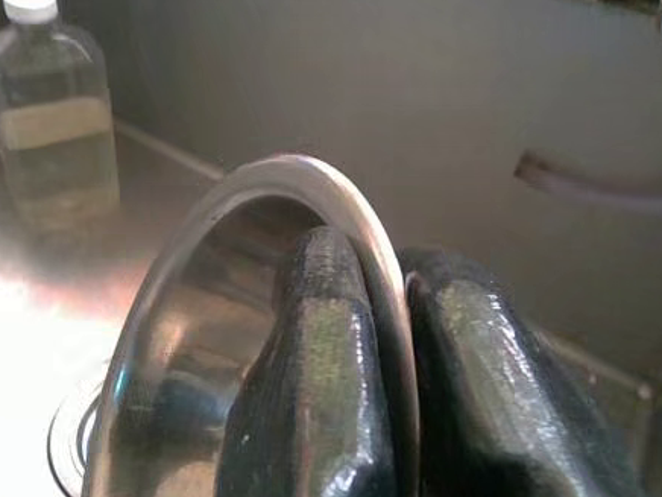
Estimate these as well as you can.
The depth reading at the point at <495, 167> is 36.7 centimetres.
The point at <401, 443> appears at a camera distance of 6.7 centimetres.
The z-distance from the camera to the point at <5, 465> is 32.4 centimetres.
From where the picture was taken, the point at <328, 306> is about 6.9 centimetres away.
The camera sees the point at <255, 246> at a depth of 14.9 centimetres.
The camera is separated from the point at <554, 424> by 5.8 centimetres.
